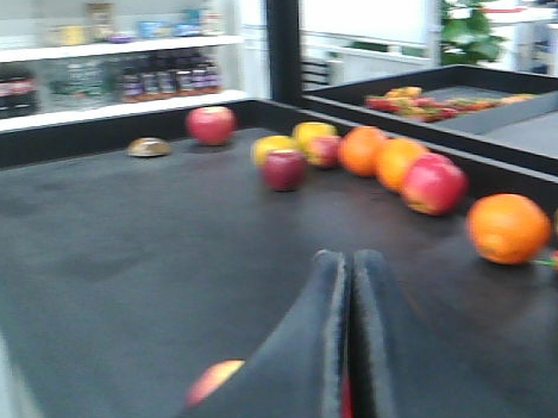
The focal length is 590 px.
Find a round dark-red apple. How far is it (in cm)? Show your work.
Location: (212, 124)
Edges: (186, 125), (236, 125)
Apparent span = 236 − 186 = 50 px
Actual span ≈ 10.6 cm
Depth = focal length × actual span ÷ apparent span = 590 × 10.6 ÷ 50 = 125.1 cm
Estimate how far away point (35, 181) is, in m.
1.073
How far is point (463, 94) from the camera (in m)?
1.848
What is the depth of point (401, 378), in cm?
7.4
